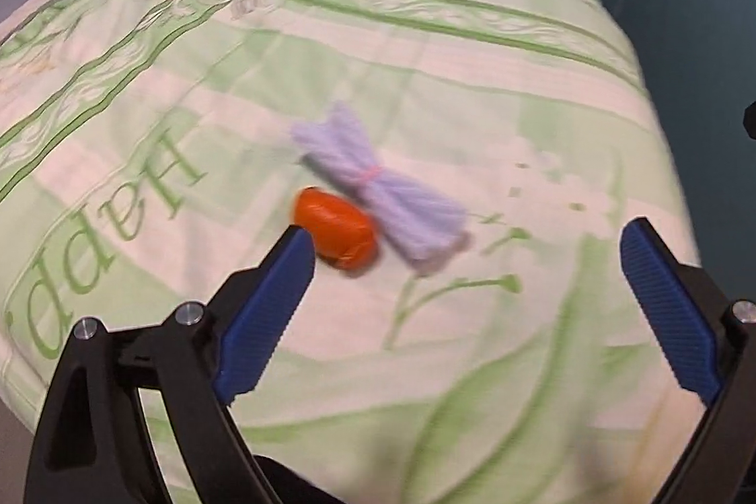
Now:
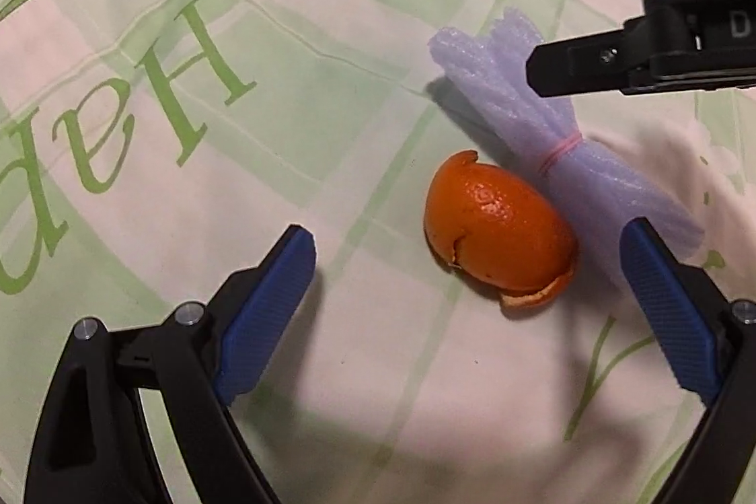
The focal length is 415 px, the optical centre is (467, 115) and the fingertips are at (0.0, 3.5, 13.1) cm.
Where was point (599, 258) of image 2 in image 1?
[399, 236]
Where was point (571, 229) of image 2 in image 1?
[373, 221]
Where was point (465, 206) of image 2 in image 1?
[309, 216]
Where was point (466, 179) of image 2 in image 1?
[303, 200]
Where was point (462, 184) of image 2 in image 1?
[301, 203]
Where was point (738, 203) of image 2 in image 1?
[552, 190]
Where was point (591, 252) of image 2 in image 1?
[387, 235]
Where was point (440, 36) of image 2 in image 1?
[296, 128]
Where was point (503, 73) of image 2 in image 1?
[333, 141]
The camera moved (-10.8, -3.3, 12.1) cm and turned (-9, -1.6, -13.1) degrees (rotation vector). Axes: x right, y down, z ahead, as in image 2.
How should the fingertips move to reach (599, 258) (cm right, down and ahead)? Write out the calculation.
In image 1: (399, 236)
Lens distortion: too large to triangulate
Depth ≈ 15.9 cm
Right of the camera ≈ 5.5 cm
Down from the camera ≈ 5.9 cm
From the fingertips = (right, down, depth) − fingertips = (5.5, 5.9, 15.9) − (0.0, 3.5, 13.1) = (5.5, 2.4, 2.8) cm
Is that point where the fingertips would close? no
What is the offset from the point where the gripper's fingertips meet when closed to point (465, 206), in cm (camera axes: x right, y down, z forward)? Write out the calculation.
In image 1: (309, 216)
Lens distortion: too large to triangulate
Depth ≈ 13.9 cm
Right of the camera = (x − centre x) × depth ÷ focal length = (465 − 467) × 13.9 ÷ 415 = -0.1 cm
Down from the camera = (y − centre y) × depth ÷ focal length = (206 − 115) × 13.9 ÷ 415 = 3.0 cm
From the fingertips = (right, down, depth) − fingertips = (-0.1, 3.0, 13.9) − (0.0, 3.5, 13.1) = (-0.1, -0.5, 0.8) cm
Is that point where the fingertips would close? maybe
